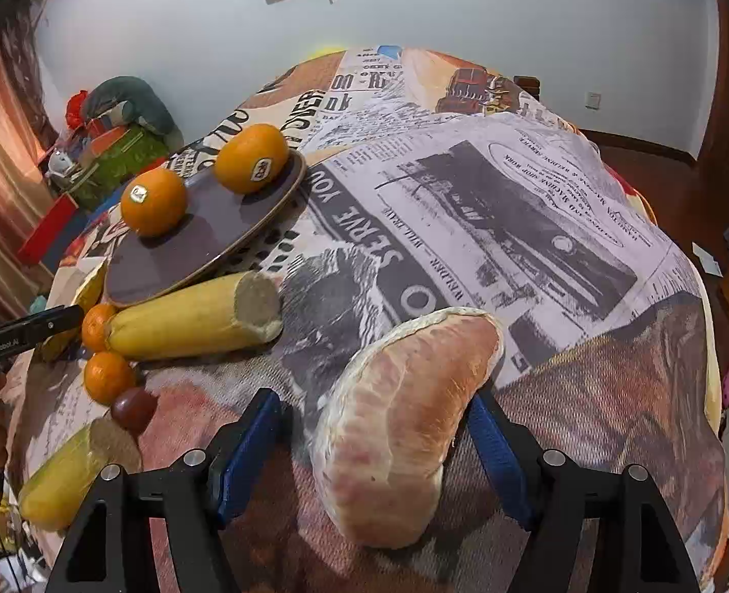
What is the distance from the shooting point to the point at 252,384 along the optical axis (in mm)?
128

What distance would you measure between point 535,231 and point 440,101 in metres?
0.251

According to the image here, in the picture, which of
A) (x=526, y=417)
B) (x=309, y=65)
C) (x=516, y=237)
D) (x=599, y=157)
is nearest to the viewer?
(x=526, y=417)

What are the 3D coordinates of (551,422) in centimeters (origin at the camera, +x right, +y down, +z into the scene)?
(7.6, 5.0, 10.5)

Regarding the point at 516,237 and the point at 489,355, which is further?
the point at 516,237

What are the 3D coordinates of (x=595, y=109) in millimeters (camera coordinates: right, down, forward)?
(1153, -977, 1067)

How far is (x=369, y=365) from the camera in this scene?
0.105 meters

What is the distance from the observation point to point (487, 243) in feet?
0.544

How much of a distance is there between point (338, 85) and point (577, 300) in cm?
46.6

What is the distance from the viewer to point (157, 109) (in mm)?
1143

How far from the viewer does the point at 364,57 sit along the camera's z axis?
0.464 metres

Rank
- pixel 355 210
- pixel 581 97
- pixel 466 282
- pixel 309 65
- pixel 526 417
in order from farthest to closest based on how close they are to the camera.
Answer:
1. pixel 581 97
2. pixel 309 65
3. pixel 355 210
4. pixel 466 282
5. pixel 526 417

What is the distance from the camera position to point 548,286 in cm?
14.6

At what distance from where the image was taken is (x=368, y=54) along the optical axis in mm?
472

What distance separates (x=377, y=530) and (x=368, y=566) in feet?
0.047

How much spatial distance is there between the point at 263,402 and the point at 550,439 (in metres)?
0.111

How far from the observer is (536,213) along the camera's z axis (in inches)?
6.98

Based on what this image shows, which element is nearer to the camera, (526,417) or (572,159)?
(526,417)

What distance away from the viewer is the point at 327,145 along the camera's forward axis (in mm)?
274

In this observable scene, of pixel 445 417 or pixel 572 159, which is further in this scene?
pixel 572 159

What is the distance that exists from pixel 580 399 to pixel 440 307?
2.99 inches

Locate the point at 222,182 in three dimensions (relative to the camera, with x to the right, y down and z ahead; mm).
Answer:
(-112, -91, 221)
